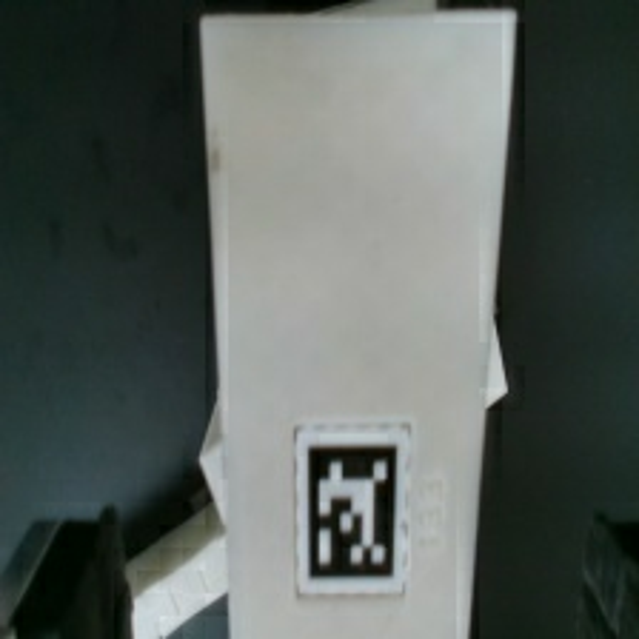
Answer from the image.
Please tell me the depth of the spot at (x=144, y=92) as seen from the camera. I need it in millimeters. I'd say 244 mm.
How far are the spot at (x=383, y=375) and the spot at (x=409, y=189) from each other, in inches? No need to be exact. Best guess: 1 in.
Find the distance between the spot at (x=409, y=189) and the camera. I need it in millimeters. Roughly 88 mm from the viewpoint.
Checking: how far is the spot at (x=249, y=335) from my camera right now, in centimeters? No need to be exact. It's about 9 cm away.
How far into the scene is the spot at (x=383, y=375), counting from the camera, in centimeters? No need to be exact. Its depth is about 9 cm.
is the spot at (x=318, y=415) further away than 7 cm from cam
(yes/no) Yes
